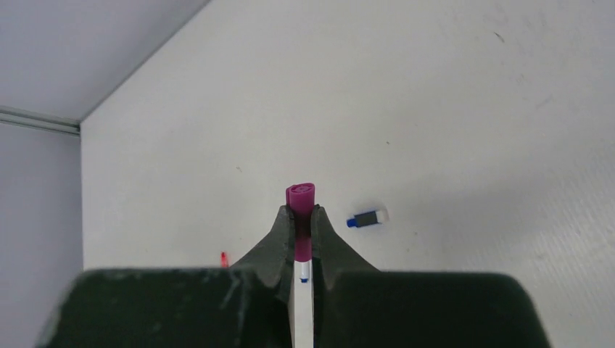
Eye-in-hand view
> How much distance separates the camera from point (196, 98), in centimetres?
49.7cm.
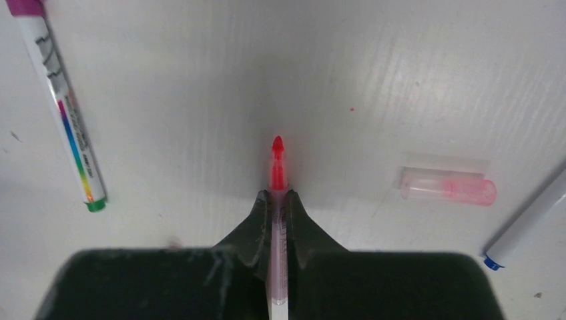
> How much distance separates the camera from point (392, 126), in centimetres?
13.0cm.
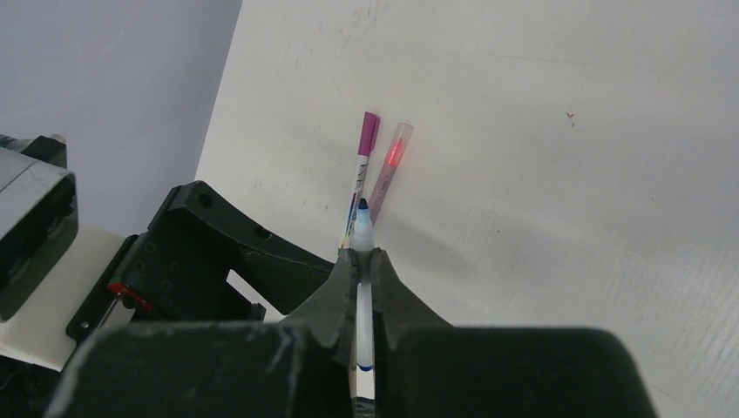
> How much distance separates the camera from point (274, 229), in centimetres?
44.4cm.
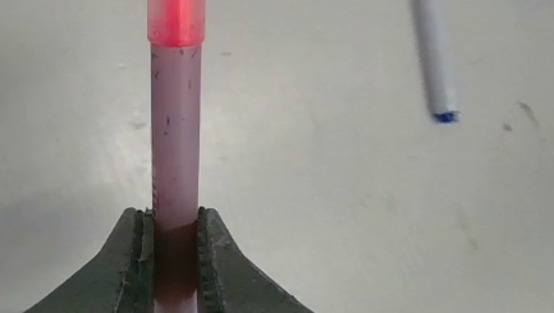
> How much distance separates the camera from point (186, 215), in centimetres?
12.4cm.
